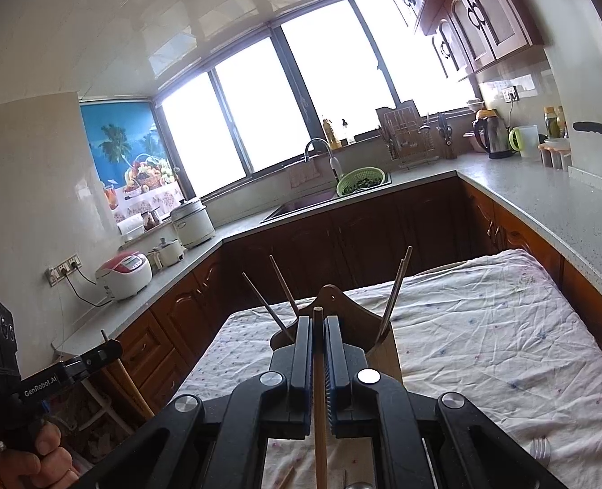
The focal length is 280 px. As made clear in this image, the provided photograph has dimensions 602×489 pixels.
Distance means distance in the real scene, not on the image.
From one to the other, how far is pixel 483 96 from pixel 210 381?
7.466ft

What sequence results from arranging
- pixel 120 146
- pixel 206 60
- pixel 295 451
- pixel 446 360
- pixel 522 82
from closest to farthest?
pixel 295 451
pixel 446 360
pixel 522 82
pixel 120 146
pixel 206 60

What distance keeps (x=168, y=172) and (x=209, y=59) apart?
3.638 ft

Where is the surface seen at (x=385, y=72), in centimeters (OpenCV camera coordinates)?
(60.7, -127.8, 168.9)

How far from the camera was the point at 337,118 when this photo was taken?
183.4cm

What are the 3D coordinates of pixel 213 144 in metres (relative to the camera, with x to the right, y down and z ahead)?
(-0.792, -0.896, 2.293)

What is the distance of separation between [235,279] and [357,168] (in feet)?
3.620

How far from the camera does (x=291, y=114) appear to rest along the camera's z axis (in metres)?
2.033

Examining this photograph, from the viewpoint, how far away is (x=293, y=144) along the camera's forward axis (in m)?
2.121

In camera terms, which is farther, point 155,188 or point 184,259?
point 155,188

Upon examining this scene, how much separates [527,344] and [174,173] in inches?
107.17

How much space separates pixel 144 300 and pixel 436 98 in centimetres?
223.4

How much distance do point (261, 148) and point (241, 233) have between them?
924 millimetres

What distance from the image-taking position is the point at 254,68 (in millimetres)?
1946

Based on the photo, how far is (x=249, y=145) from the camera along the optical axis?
222.5 cm

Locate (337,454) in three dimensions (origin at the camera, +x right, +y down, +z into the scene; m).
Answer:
(0.043, 0.266, 0.275)

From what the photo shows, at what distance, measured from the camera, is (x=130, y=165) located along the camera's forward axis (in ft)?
6.193

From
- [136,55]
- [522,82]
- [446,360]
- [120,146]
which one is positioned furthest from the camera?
[120,146]

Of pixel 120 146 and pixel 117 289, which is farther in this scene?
pixel 120 146

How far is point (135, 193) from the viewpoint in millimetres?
1895

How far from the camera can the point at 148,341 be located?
1040mm

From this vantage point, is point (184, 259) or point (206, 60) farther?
point (206, 60)

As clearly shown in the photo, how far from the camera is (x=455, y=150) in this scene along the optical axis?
4.826 ft
